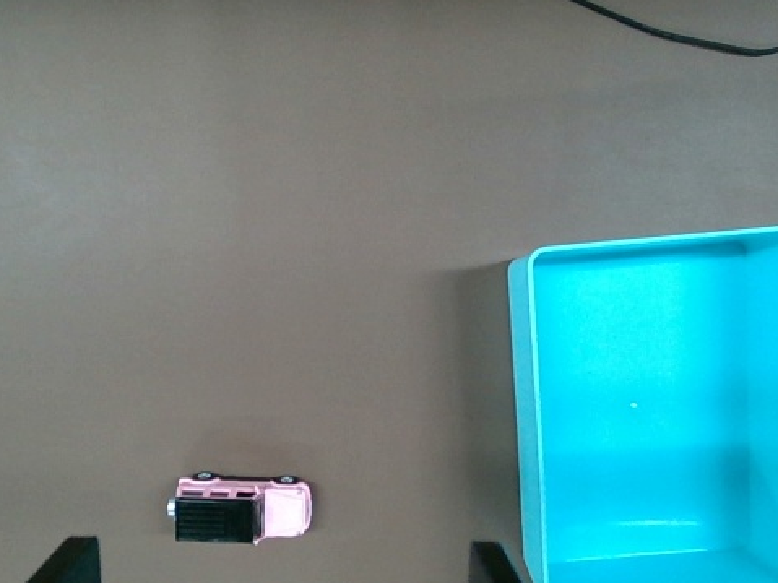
<question>fingertips to the pink jeep toy near [218, 509] under 200 mm? (yes/no)</question>
<answer>No</answer>
